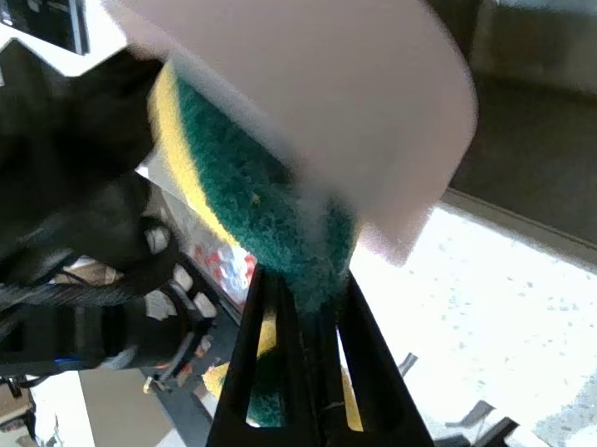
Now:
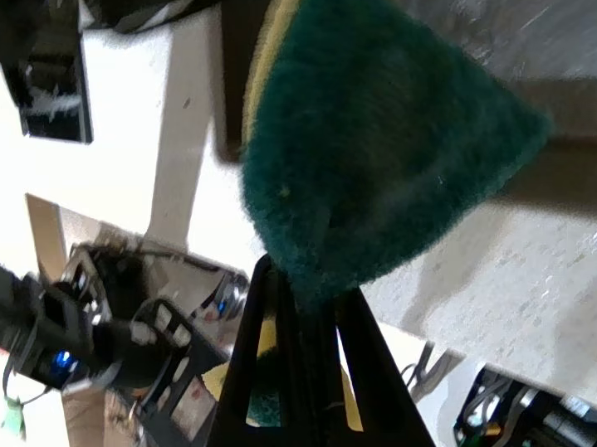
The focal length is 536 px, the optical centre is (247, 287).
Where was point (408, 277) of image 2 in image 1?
[565, 380]
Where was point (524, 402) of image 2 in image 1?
hidden
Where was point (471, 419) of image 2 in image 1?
hidden
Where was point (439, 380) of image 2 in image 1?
hidden
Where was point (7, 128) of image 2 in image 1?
out of view
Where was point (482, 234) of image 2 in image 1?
out of view
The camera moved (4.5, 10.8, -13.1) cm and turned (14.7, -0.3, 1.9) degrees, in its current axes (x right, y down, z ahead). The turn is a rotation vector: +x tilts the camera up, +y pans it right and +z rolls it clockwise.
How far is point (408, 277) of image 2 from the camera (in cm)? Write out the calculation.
Match in image 1: (565, 380)
Lens distortion: small
Without the rotation = (565, 380) rotated by (-14.7, 0.3, -1.9) degrees = (600, 520)
Parallax in y = 520 − 277 = 243 px
Pixels from centre = 520 − 287 = 233 px
Depth = (focal length × move down − pixels from centre × move ahead) / parallax = (536 × 10.8 − 233 × (-13.1)) / 243 = (5788.8 − (-3052.3)) / 243 = 8841.1 / 243 = 36.4 cm
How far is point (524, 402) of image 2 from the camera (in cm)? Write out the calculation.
Match in image 1: hidden, so can't triangulate
Depth ≈ 99.5 cm
